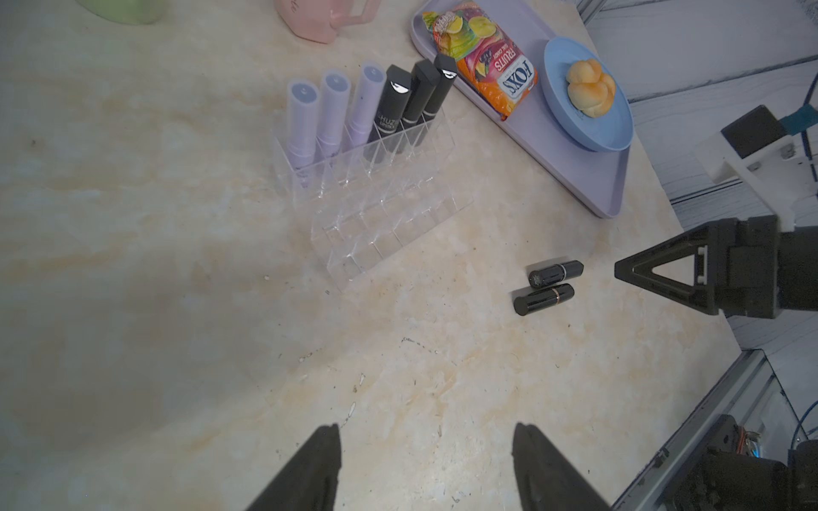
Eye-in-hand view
From the camera's view, if the gripper moved a little rightward, would the space between it and the pink ceramic mug get larger or smaller?
A. larger
B. smaller
A.
From the camera's view, which way should the gripper move to reach the pink ceramic mug: left or right?
A. right
B. left
B.
